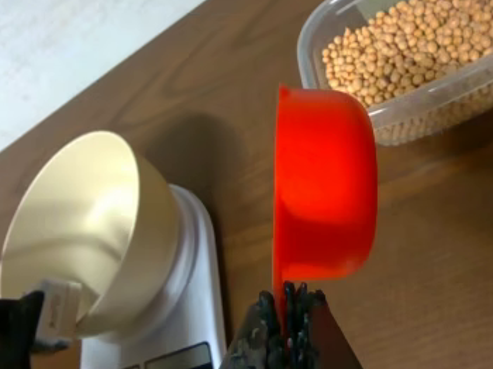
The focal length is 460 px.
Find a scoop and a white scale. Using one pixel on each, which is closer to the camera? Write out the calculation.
Scoop: at (324, 197), depth ≈ 9.8 cm
White scale: at (176, 340), depth ≈ 35.1 cm
Comparison: 9.8 < 35.1
Closer: scoop
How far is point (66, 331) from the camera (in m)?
0.290
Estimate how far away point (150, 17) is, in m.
0.564
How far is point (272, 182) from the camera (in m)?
0.388
